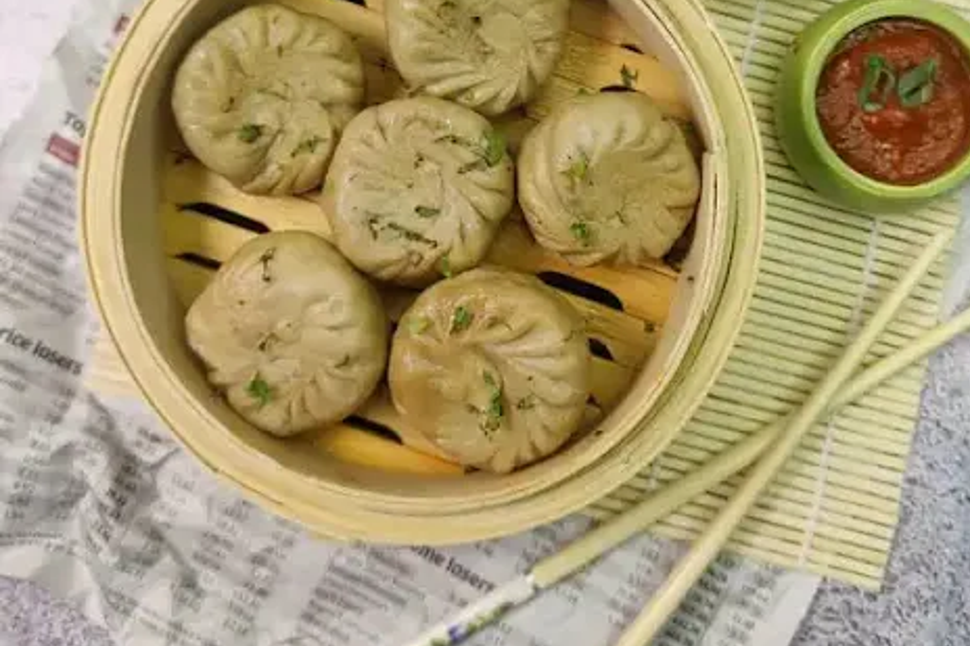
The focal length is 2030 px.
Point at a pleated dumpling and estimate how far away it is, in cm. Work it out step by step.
Location: (492, 368)
Endpoints: (414, 302), (569, 437)
Span in pixels = sqrt((569 - 414)**2 + (437 - 302)**2) = 206 px
Real span ~ 5.9 cm
Distance = focal length * real span / span in pixels = 2030 * 5.9 / 206 = 58.1 cm
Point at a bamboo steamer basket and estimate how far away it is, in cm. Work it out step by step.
Location: (180, 185)
Endpoints: (86, 141), (757, 266)
Span in pixels = sqrt((757 - 86)**2 + (266 - 141)**2) = 683 px
Real span ~ 19.6 cm
Distance = focal length * real span / span in pixels = 2030 * 19.6 / 683 = 58.3 cm
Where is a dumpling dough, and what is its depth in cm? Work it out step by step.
Location: (289, 333)
Endpoints: (239, 249), (341, 417)
Span in pixels = sqrt((341 - 239)**2 + (417 - 249)**2) = 197 px
Real span ~ 5.6 cm
Distance = focal length * real span / span in pixels = 2030 * 5.6 / 197 = 57.7 cm
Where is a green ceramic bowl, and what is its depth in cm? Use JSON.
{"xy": [810, 128], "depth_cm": 59.6}
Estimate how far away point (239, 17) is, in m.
0.592
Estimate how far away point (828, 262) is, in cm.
63.7
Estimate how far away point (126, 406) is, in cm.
65.4
